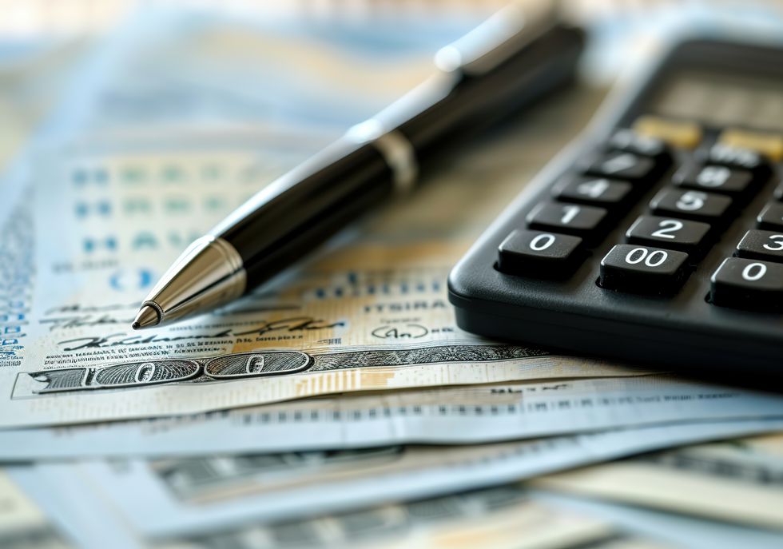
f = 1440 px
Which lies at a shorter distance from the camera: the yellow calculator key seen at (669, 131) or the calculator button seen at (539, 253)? calculator button
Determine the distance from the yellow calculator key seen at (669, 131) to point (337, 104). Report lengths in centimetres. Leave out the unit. 9.5
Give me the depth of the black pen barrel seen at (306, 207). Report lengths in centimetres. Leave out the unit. 24.5
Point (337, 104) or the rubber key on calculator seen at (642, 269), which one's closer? rubber key on calculator seen at (642, 269)
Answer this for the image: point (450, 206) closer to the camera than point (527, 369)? no
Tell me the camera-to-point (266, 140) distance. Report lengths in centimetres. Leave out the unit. 30.8
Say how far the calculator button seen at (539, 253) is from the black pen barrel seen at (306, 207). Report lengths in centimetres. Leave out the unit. 4.7
